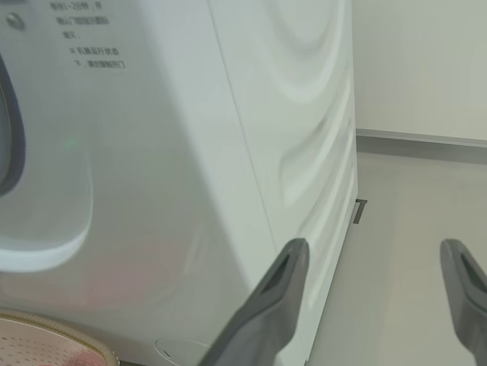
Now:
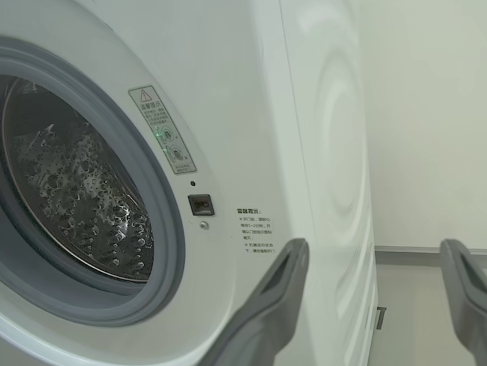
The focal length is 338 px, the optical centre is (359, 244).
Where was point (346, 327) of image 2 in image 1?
[299, 217]
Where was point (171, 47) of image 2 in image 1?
out of view
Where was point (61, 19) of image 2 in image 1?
out of view
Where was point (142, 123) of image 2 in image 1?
out of view
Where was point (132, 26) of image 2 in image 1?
out of view
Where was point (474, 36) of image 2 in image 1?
out of view
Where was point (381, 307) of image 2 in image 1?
[360, 200]
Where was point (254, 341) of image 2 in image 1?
on the gripper
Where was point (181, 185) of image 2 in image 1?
out of view
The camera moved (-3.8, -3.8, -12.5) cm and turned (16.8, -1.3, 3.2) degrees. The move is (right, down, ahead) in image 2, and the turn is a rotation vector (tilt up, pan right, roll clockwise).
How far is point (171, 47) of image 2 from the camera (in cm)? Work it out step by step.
Match in image 1: out of view, so can't triangulate
Depth ≈ 24.6 cm
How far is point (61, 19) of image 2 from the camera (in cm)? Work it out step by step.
Match in image 1: out of view, so can't triangulate
Depth ≈ 25.9 cm
